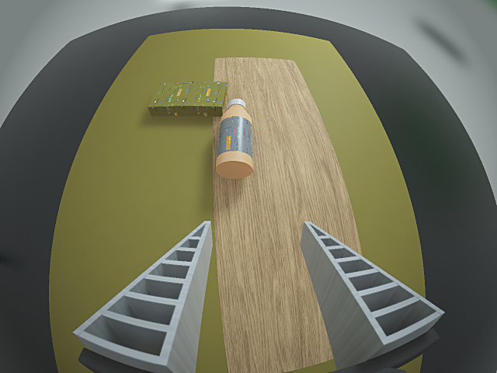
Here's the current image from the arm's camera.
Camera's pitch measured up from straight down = 25°
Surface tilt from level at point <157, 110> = 88°
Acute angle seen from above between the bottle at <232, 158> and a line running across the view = 90°
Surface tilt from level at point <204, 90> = 0°
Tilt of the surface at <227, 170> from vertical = 0°
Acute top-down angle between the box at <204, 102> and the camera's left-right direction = 2°
